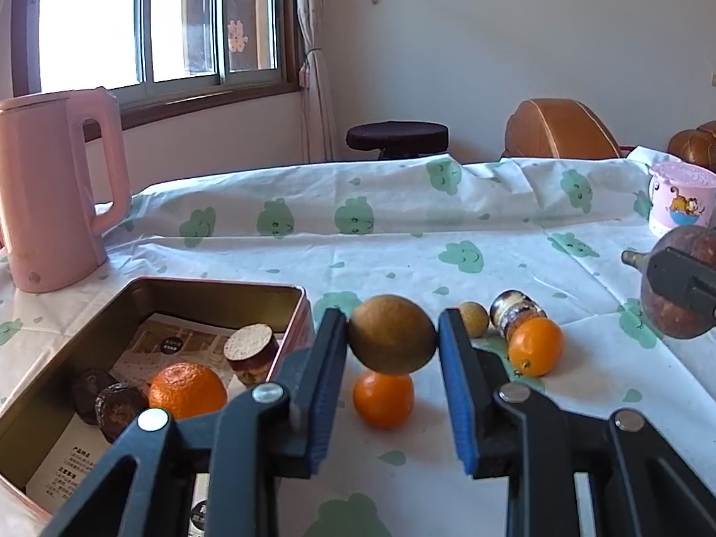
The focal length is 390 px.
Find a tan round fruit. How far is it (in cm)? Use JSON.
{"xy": [393, 339], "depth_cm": 11.0}
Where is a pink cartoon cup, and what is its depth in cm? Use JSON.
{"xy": [684, 191], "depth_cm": 35.6}
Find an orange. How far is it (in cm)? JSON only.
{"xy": [190, 390], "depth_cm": 17.0}
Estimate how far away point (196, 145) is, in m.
1.479
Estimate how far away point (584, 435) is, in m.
0.066
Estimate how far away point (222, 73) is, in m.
1.682
